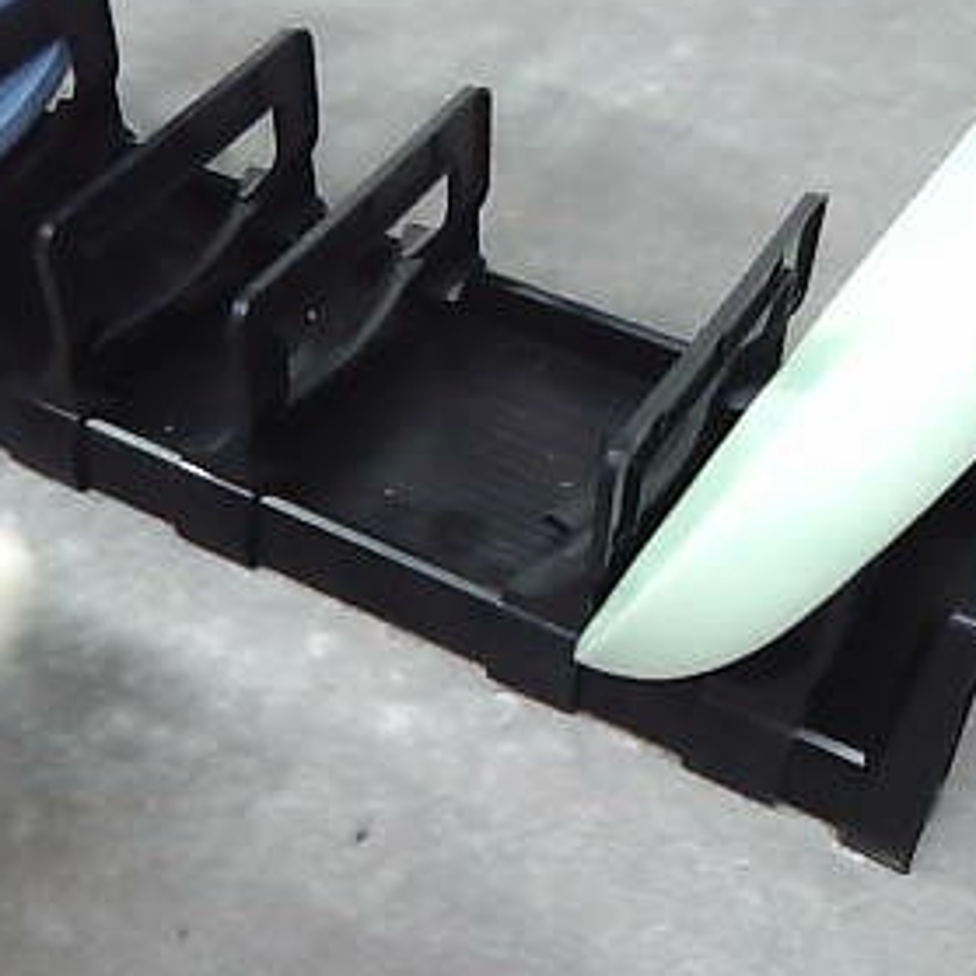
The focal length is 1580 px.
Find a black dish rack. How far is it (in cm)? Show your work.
Position in the image: (302, 376)
Opposite edges: (262, 566), (480, 92)
Apparent size = √((480 − 262)² + (566 − 92)²) = 522 px
Real size ≈ 12.9 cm
Depth = focal length × real size / apparent size = 1580 × 12.9 / 522 = 39.0 cm
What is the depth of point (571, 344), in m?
0.437
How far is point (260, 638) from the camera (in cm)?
38.2
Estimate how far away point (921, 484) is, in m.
0.246
